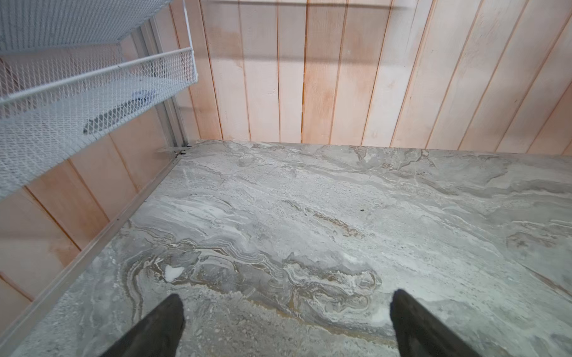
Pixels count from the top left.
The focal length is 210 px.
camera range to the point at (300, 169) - 0.390 m
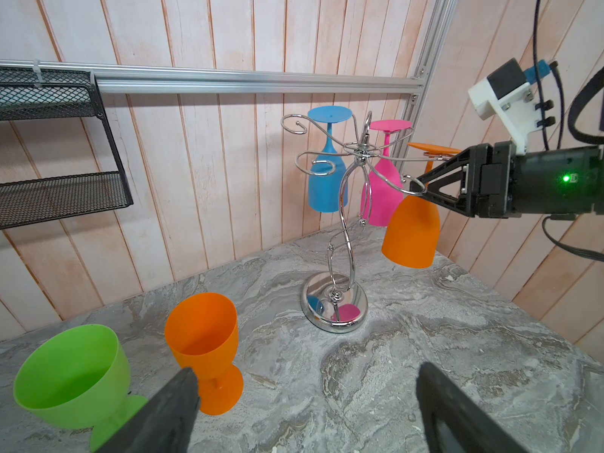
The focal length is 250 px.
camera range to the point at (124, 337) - 0.458 m
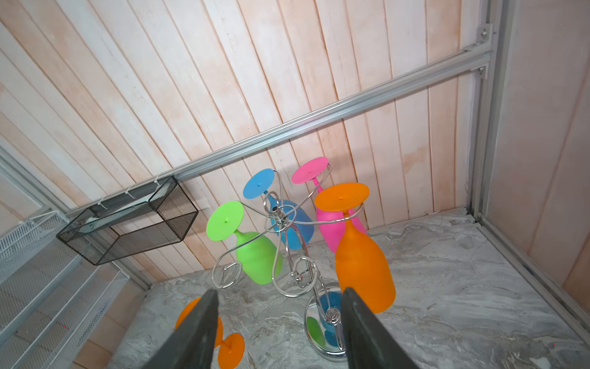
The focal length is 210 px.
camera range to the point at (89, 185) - 0.605 m
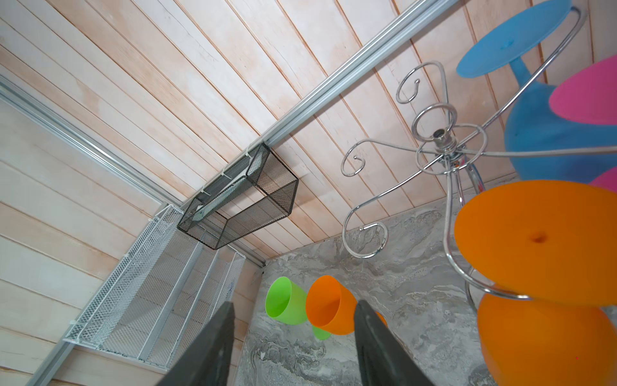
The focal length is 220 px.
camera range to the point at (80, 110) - 0.578 m
